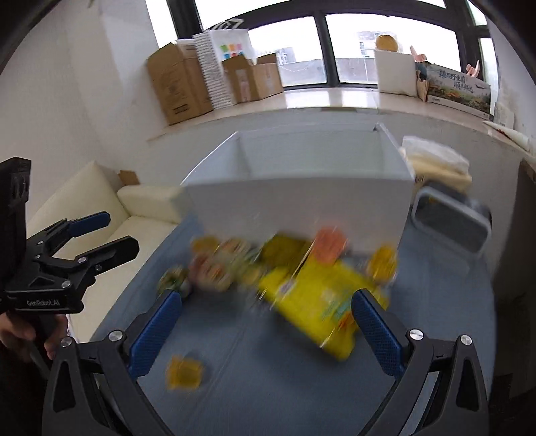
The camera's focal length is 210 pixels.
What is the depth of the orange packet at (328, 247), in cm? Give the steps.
True size ≈ 4.3 cm
Opposite edges: (323, 263), (335, 228)
Apparent size = sqrt((335 - 323)^2 + (263 - 228)^2) = 37 px
Distance = focal length * true size / apparent size = 210 * 4.3 / 37 = 24.4 cm
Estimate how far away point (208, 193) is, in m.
0.252
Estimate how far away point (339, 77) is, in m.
0.729
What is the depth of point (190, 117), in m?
0.768
